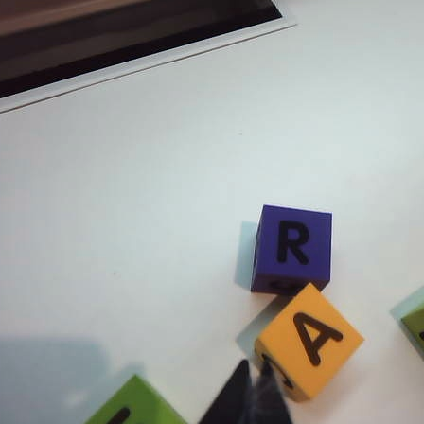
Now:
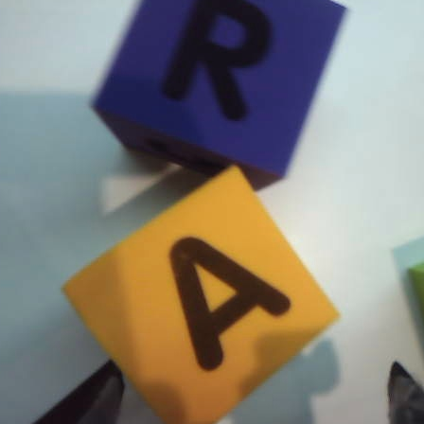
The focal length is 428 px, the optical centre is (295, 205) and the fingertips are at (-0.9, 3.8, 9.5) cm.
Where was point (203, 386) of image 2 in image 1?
[314, 374]
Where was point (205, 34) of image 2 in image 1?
[286, 237]
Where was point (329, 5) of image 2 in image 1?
[325, 214]
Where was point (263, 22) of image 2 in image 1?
[304, 227]
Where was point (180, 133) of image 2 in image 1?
[287, 274]
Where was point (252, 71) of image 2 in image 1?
[305, 245]
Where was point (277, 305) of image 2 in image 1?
[338, 337]
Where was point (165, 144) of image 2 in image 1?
[278, 282]
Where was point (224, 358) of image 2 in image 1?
[321, 361]
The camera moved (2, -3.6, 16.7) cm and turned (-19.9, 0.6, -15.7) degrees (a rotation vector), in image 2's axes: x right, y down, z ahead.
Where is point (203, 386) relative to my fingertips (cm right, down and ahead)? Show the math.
Same point in image 1: (314, 374)
Lens distortion: small
Corrected for the turn = (314, 374) rotated by (19.9, -0.6, 15.7) degrees = (285, 217)
Disparity in y = 217 - 386 = -169 px
Pixels from centre = 217 - 205 = 12 px
Depth = (focal length × move down - pixels from centre × move ahead) / disparity = (428 × (-3.6) - 12 × 16.7) / (-169) = (-1540.8 - 200.4) / (-169) = -1741.2 / (-169) = 10.3 cm
Right of the camera = (x - centre x) × depth / focal length = (203 - 295) × 10.3 / 428 = -2.2 cm
Down from the camera = (y - centre y) × depth / focal length = (386 - 205) × 10.3 / 428 = 4.4 cm
From the fingertips = (right, down, depth) - fingertips = (-2.2, 4.4, 10.3) - (-0.9, 3.8, 9.5) = (-1.3, 0.6, 0.8) cm
Would closing now pinch that exact spot? yes
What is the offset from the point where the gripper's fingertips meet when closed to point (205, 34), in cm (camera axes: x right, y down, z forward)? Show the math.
Same point in image 1: (286, 237)
Lens distortion: small
Corrected for the turn = (286, 237) rotated by (19.9, -0.6, 15.7) degrees = (293, 83)
Disparity in x = 293 - 205 = 88 px
Pixels from centre = 293 - 295 = -2 px
Depth = (focal length × move right - pixels from centre × move ahead) / disparity = (428 × 2 - (-2) × 16.7) / 88 = (856 - (-33.4)) / 88 = 889.4 / 88 = 10.1 cm
Right of the camera = (x - centre x) × depth / focal length = (205 - 295) × 10.1 / 428 = -2.1 cm
Down from the camera = (y - centre y) × depth / focal length = (34 - 205) × 10.1 / 428 = -4.0 cm
From the fingertips = (right, down, depth) - fingertips = (-2.1, -4.0, 10.1) - (-0.9, 3.8, 9.5) = (-1.2, -7.8, 0.6) cm
Would closing now pinch that exact spot? no
